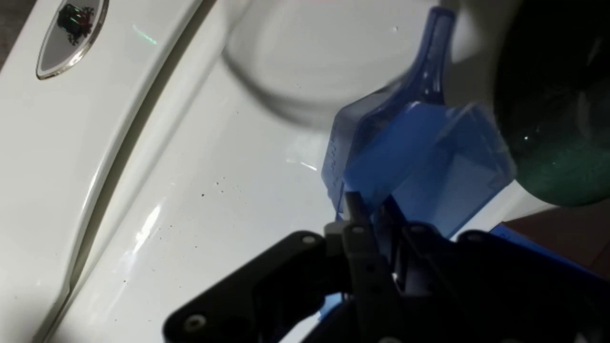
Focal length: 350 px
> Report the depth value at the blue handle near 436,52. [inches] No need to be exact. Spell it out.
ten inches
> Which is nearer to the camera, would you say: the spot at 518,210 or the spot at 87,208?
the spot at 87,208
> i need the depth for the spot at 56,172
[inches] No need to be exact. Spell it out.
nine inches
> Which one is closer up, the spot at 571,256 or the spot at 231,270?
the spot at 231,270
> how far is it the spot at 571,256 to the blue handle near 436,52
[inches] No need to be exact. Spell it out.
eleven inches
